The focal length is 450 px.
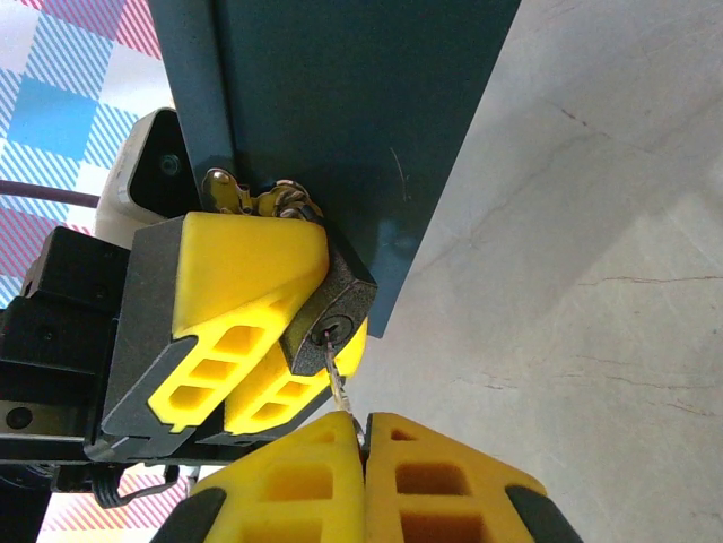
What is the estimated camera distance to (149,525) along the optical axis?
2.268 ft

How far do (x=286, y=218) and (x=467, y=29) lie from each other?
0.188 feet

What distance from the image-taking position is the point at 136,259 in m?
0.125

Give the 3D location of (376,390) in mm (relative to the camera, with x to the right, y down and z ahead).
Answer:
(12, 69, 262)

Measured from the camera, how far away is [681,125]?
13.8 cm

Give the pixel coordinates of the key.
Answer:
(340, 382)

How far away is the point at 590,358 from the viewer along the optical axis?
14.7 cm

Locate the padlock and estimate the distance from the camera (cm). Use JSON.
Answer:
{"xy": [328, 322], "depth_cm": 10.4}

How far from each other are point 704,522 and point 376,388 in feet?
0.557

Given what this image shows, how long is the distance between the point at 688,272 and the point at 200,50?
14.1cm

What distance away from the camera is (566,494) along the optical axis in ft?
0.471

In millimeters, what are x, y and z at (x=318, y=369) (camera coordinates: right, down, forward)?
(-10, 24, 112)

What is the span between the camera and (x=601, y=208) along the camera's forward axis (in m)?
0.156

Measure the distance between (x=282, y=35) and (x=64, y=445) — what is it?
126 millimetres

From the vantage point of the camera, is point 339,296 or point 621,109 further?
point 621,109

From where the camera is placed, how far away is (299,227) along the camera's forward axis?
10.9cm

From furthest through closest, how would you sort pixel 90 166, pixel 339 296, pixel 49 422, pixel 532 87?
1. pixel 90 166
2. pixel 532 87
3. pixel 49 422
4. pixel 339 296

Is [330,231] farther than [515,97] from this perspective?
No

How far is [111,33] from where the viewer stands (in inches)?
24.22
